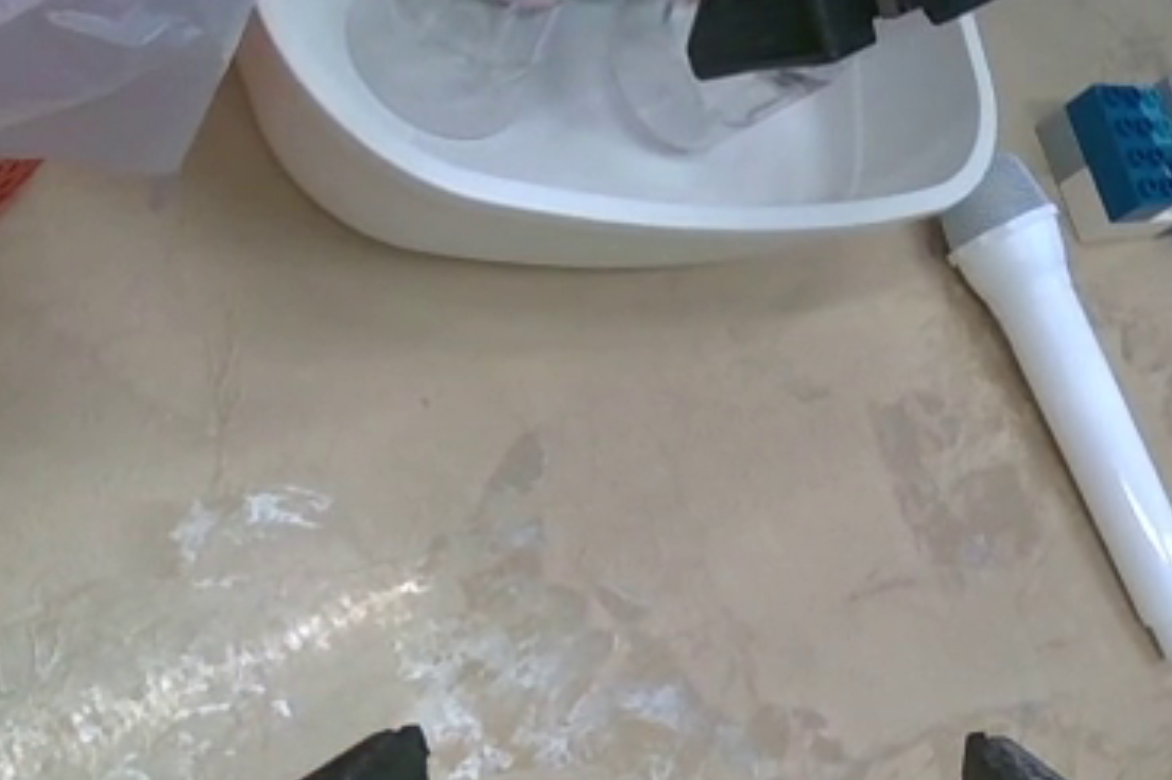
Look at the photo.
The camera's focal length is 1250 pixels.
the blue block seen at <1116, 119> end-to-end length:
0.07 metres
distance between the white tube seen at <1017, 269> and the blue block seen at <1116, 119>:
0.13 metres
